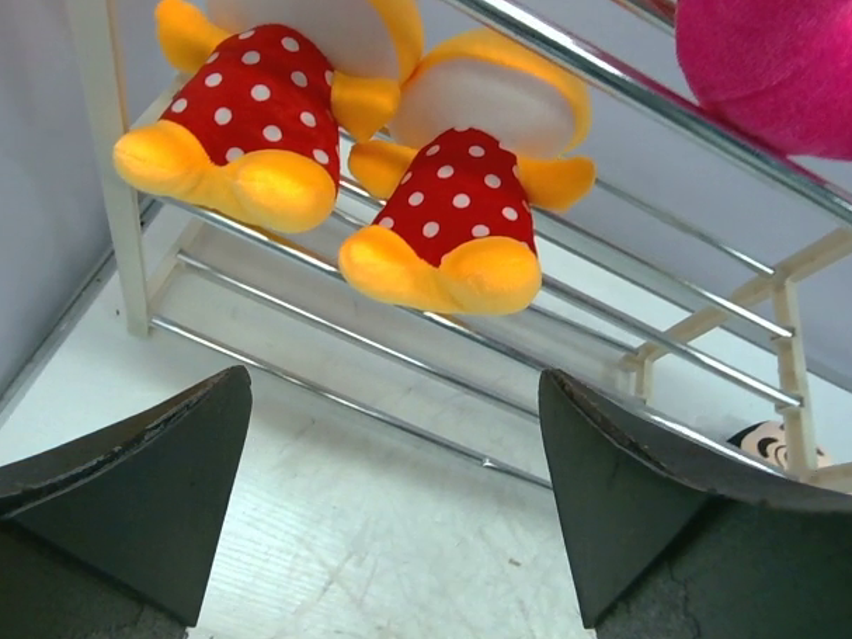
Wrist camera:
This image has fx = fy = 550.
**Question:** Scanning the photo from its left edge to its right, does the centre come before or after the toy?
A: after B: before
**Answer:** A: after

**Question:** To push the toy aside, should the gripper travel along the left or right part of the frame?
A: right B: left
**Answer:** B: left

